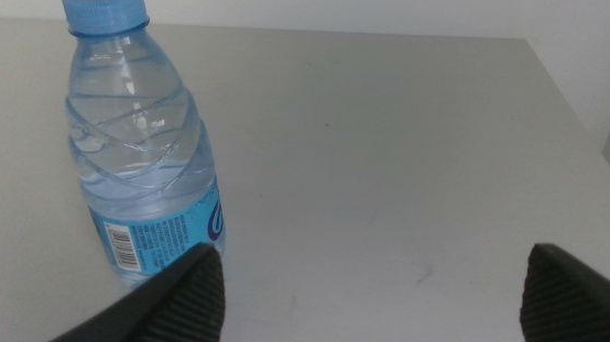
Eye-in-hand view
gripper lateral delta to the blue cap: 10.6 centimetres to the left
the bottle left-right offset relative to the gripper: 10.2 centimetres to the left
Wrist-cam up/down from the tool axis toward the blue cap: Up
